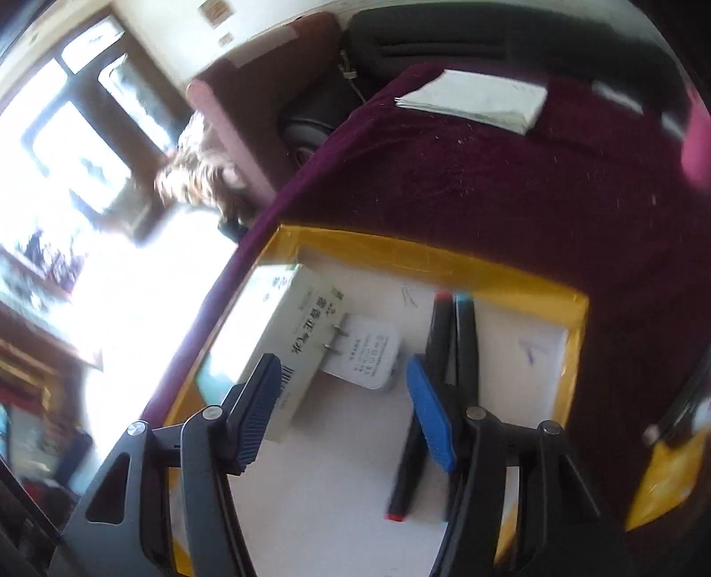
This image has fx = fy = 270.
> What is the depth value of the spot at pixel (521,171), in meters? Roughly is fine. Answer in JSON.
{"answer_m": 0.19}
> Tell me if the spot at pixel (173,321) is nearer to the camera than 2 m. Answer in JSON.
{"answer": true}
